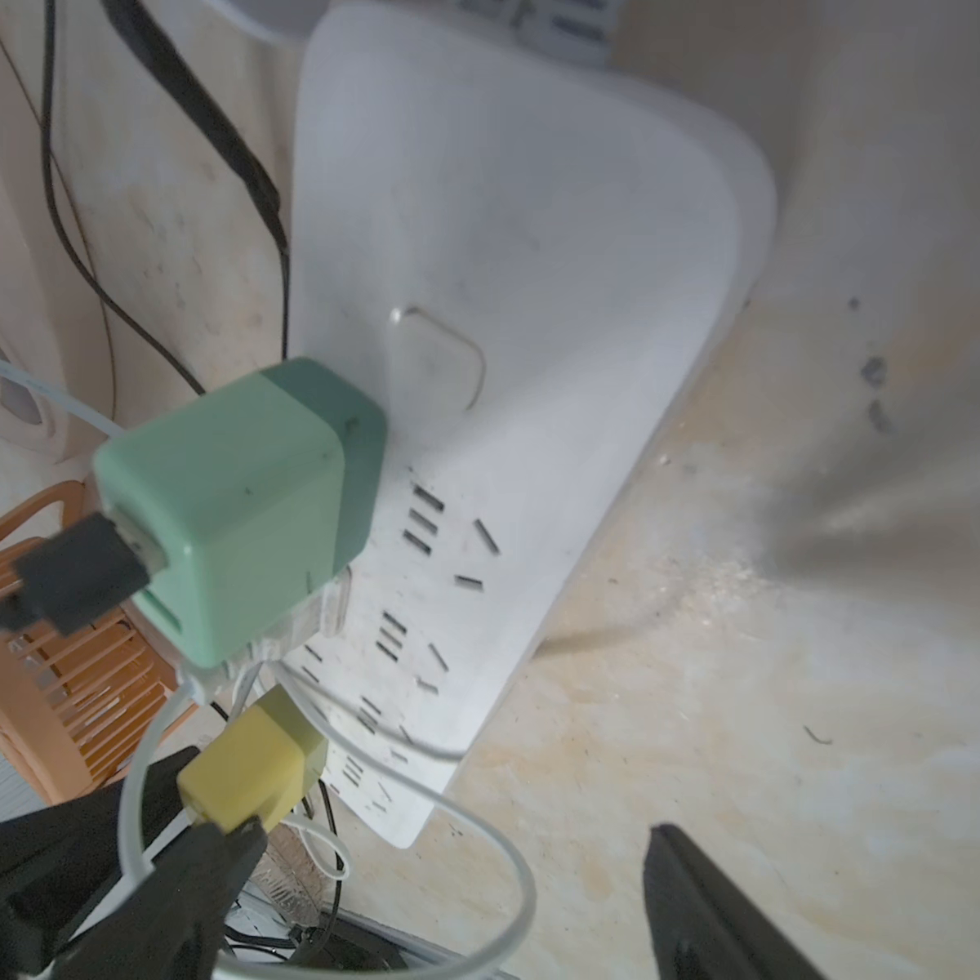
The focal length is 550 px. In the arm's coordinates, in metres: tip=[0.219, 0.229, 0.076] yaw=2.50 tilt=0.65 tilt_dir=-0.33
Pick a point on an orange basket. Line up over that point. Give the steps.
Orange basket: at (63, 699)
Where the gripper would land: (592, 599)
Gap right in the image ~ -0.210 m
Gap up in the image ~ -0.125 m
Image right, in the arm's axes = (cos(yaw), sin(yaw)) = (cos(2.50), sin(2.50)) = (-0.801, 0.598)
Image up, in the arm's axes = (-sin(yaw), cos(yaw)) = (-0.598, -0.801)
Move = gap right * image right + gap up * image up = -0.210 * (-0.801, 0.598) + (-0.125) * (-0.598, -0.801) = (0.243, -0.025) m
Goal = tip + move = (0.219, 0.229) + (0.243, -0.025) = (0.462, 0.204) m
Length of the move = sqrt(0.243**2 + (-0.025)**2) = 0.244 m
Lined up before moving (within 0.02 m)? 0.244 >= 0.02, so no
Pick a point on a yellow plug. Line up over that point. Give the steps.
Yellow plug: at (254, 770)
Where the gripper would land: (592, 599)
Gap right in the image ~ -0.075 m
Gap up in the image ~ -0.067 m
Image right, in the arm's axes = (cos(yaw), sin(yaw)) = (cos(2.50), sin(2.50)) = (-0.801, 0.598)
Image up, in the arm's axes = (-sin(yaw), cos(yaw)) = (-0.598, -0.801)
Move = gap right * image right + gap up * image up = -0.075 * (-0.801, 0.598) + (-0.067) * (-0.598, -0.801) = (0.100, 0.009) m
Goal = tip + move = (0.219, 0.229) + (0.100, 0.009) = (0.319, 0.238) m
Length of the move = sqrt(0.100**2 + 0.009**2) = 0.100 m
Lined up before moving (within 0.02 m)? 0.100 >= 0.02, so no
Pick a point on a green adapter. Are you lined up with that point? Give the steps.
Green adapter: at (238, 492)
Where the gripper would land: (592, 599)
Gap right in the image ~ -0.041 m
Gap up in the image ~ 0.048 m
Image right, in the arm's axes = (cos(yaw), sin(yaw)) = (cos(2.50), sin(2.50)) = (-0.801, 0.598)
Image up, in the arm's axes = (-sin(yaw), cos(yaw)) = (-0.598, -0.801)
Move = gap right * image right + gap up * image up = -0.041 * (-0.801, 0.598) + 0.048 * (-0.598, -0.801) = (0.004, -0.063) m
Goal = tip + move = (0.219, 0.229) + (0.004, -0.063) = (0.223, 0.166) m
Length of the move = sqrt(0.004**2 + (-0.063)**2) = 0.063 m
Lined up (within 0.02 m)? 0.063 >= 0.02, so no
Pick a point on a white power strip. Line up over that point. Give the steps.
White power strip: at (537, 212)
Where the gripper would land: (592, 599)
Gap right in the image ~ -0.010 m
Gap up in the image ~ 0.084 m
Image right, in the arm's axes = (cos(yaw), sin(yaw)) = (cos(2.50), sin(2.50)) = (-0.801, 0.598)
Image up, in the arm's axes = (-sin(yaw), cos(yaw)) = (-0.598, -0.801)
Move = gap right * image right + gap up * image up = -0.010 * (-0.801, 0.598) + 0.084 * (-0.598, -0.801) = (-0.042, -0.073) m
Goal = tip + move = (0.219, 0.229) + (-0.042, -0.073) = (0.177, 0.156) m
Length of the move = sqrt((-0.042)**2 + (-0.073)**2) = 0.084 m
Lined up before moving (within 0.02 m)? 0.084 >= 0.02, so no
